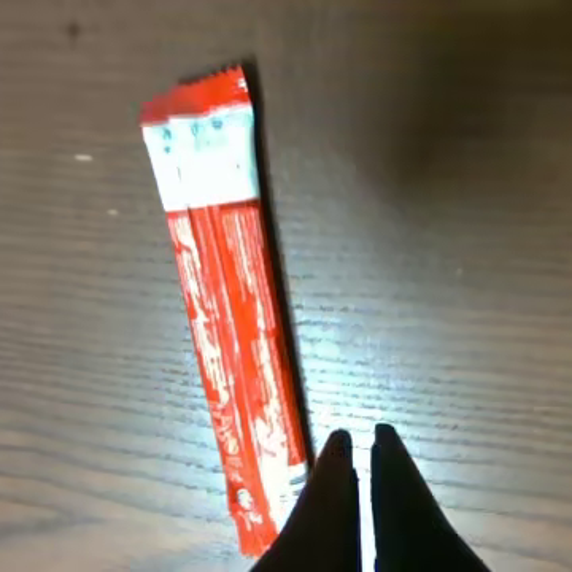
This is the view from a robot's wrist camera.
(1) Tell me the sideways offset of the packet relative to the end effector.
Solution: Left 3.9 cm
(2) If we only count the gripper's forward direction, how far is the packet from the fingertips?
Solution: 6.9 cm
